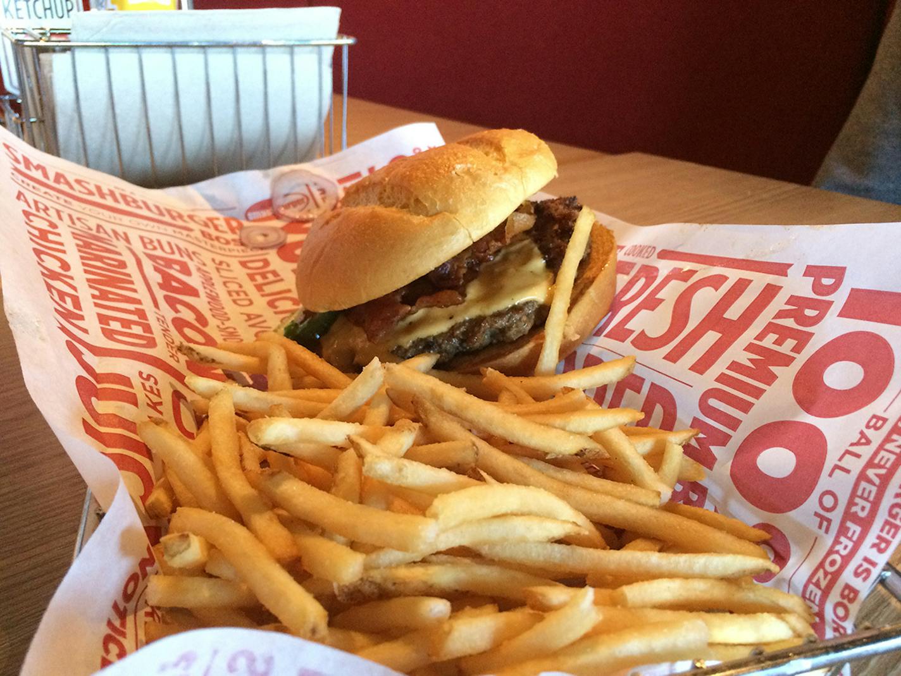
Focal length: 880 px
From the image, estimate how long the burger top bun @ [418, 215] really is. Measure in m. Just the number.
0.102
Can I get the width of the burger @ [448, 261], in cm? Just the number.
11.2
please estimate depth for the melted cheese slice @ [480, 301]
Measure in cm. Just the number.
31.7
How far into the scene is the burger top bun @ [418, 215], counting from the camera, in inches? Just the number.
12.1
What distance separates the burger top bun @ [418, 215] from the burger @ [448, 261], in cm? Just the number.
2.0
